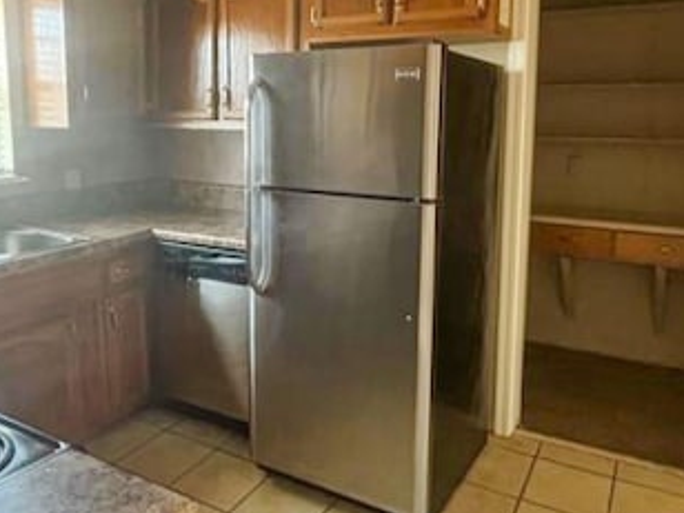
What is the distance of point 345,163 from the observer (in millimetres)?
1992

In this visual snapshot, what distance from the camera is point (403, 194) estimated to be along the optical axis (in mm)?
1920

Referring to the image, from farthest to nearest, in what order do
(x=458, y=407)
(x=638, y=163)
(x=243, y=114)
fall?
1. (x=638, y=163)
2. (x=243, y=114)
3. (x=458, y=407)

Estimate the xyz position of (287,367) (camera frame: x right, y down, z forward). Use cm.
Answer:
(-20, 39, 229)

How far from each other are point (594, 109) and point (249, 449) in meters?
2.55

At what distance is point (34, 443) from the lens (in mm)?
932

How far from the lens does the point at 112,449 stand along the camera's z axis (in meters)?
2.59

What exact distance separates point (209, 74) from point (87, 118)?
0.62m

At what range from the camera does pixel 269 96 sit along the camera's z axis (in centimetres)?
209

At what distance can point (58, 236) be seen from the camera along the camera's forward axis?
2.46m

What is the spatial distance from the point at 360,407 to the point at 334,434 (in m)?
0.16

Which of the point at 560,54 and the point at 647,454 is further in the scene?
the point at 560,54

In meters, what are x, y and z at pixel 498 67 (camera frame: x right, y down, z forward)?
(0.62, -0.76, 2.32)

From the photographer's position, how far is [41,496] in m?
0.80

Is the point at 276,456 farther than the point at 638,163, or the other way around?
the point at 638,163

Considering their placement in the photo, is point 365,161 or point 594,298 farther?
point 594,298

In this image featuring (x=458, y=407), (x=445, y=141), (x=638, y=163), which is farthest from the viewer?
(x=638, y=163)

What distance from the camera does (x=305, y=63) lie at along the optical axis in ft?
6.57

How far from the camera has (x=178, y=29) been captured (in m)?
2.84

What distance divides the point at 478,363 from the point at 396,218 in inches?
32.0

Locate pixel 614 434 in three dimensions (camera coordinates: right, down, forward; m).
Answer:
(1.20, 0.76, 2.76)

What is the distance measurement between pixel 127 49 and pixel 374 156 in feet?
5.37

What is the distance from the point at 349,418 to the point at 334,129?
1014 mm
